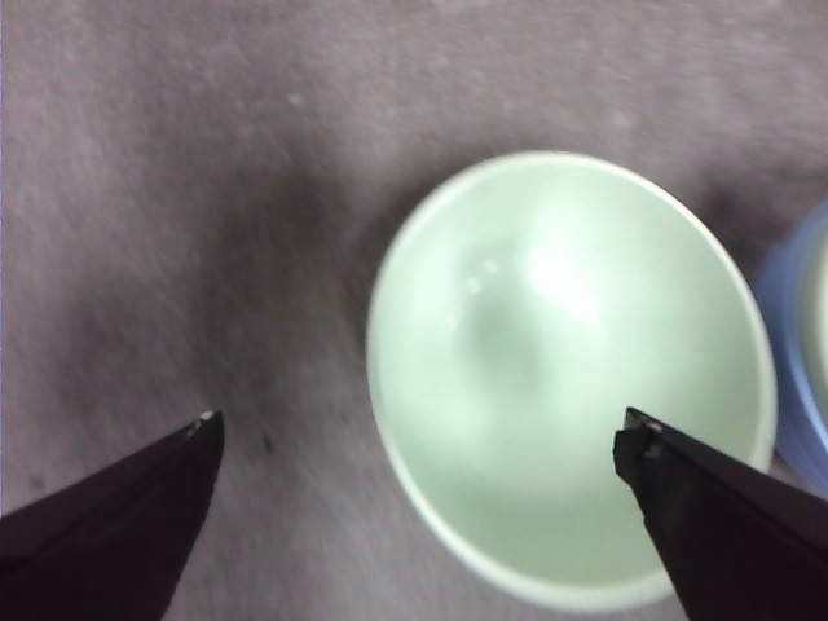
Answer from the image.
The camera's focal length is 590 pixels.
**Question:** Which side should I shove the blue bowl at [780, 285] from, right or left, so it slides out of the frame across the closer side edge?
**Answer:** left

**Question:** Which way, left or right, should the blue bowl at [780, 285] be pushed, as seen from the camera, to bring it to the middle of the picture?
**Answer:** left

